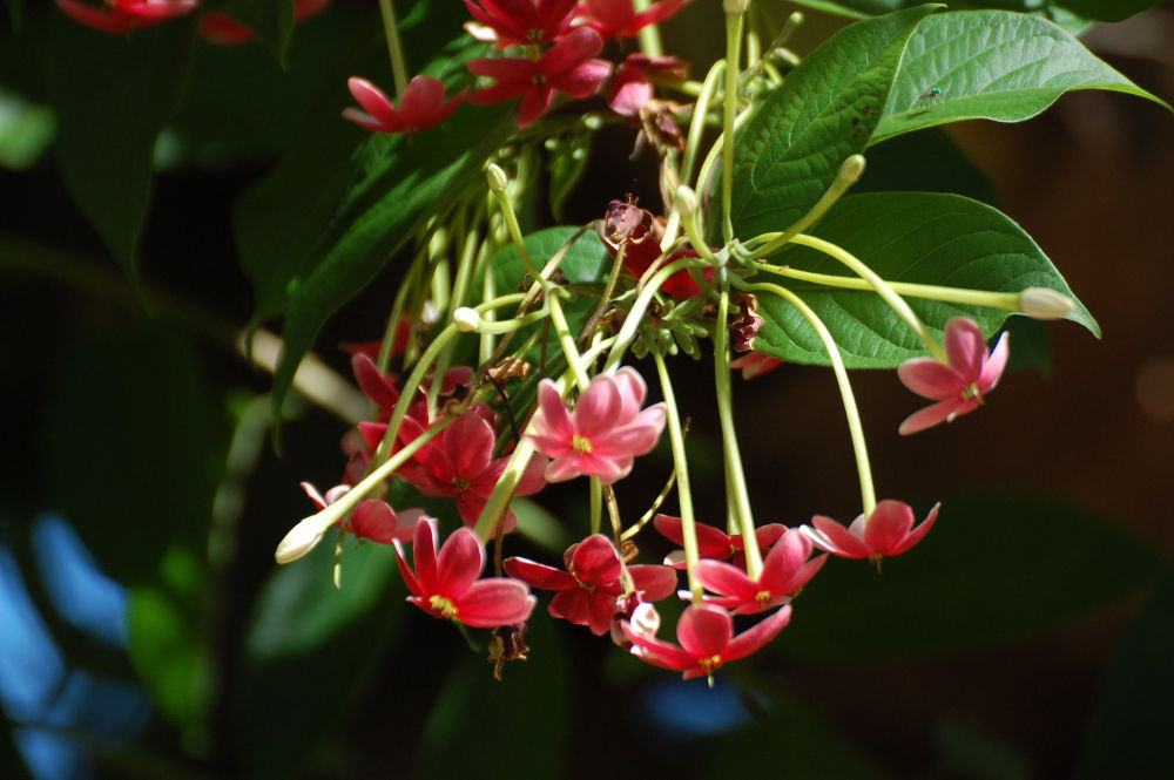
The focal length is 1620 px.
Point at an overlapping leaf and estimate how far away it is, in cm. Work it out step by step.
Pixel: (905, 258)
Edges: (762, 312), (1032, 242)
Span in the image = √((1032 - 762)² + (312 - 242)²) = 279 px
Physical span ≈ 5.5 cm
Distance from the camera = focal length × physical span / span in the image = 1620 × 5.5 / 279 = 31.9 cm
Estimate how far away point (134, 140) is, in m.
0.40
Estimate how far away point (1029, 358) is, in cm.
37.9
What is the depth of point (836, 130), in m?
0.31
